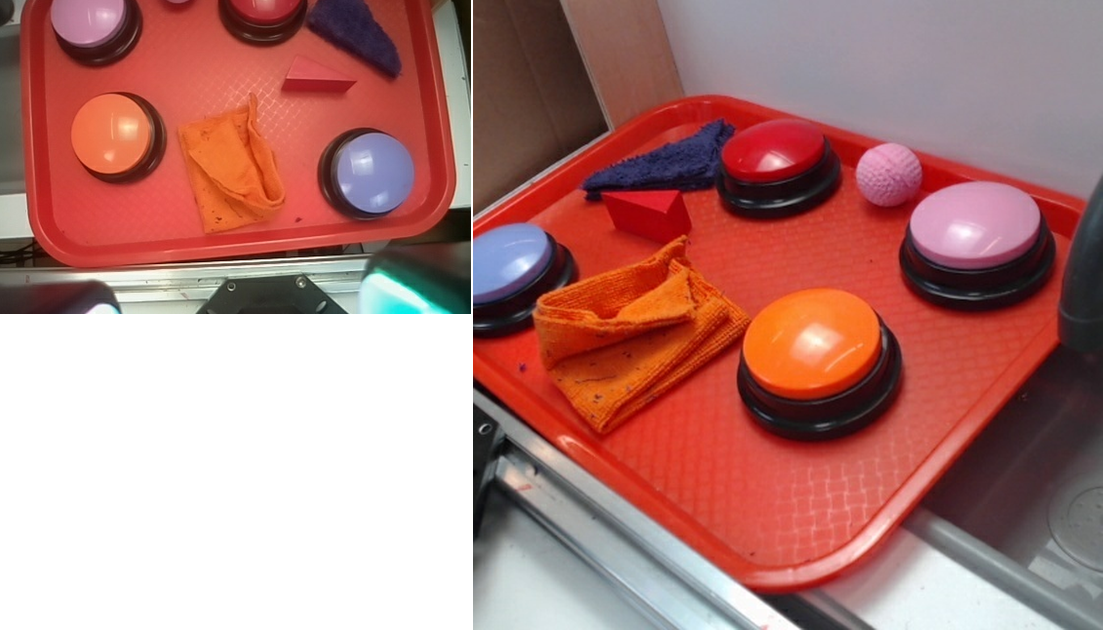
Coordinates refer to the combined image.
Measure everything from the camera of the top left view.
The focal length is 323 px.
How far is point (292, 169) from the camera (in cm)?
30.9
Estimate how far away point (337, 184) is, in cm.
28.6
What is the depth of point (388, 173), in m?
0.277
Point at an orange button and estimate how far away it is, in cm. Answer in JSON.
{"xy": [115, 134], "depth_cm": 27.6}
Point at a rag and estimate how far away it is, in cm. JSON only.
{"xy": [230, 170], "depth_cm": 28.1}
